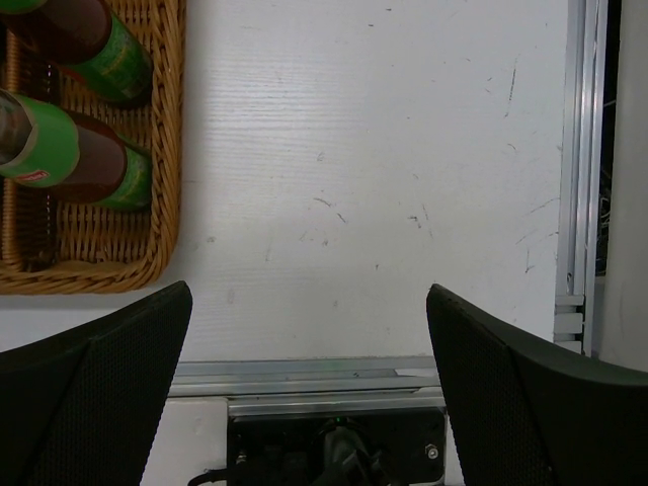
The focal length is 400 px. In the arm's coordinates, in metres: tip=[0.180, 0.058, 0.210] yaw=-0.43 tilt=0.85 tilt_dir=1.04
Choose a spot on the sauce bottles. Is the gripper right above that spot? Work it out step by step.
Sauce bottles: at (71, 152)
Where the gripper would land: (291, 258)
Error right in the image ≈ -0.113 m
Error up in the image ≈ 0.061 m
Image right, in the arm's axes = (cos(yaw), sin(yaw)) = (cos(-0.43), sin(-0.43)) = (0.909, -0.417)
Image up, in the arm's axes = (-sin(yaw), cos(yaw)) = (0.417, 0.909)
Move = error right · image right + error up · image up = -0.113 · (0.909, -0.417) + 0.061 · (0.417, 0.909) = (-0.077, 0.103) m
Target = tip + move = (0.180, 0.058) + (-0.077, 0.103) = (0.103, 0.161) m
Length of the move = √((-0.077)² + 0.103²) = 0.129 m
Lined up (within 0.02 m)? 0.129 ≥ 0.02, so no
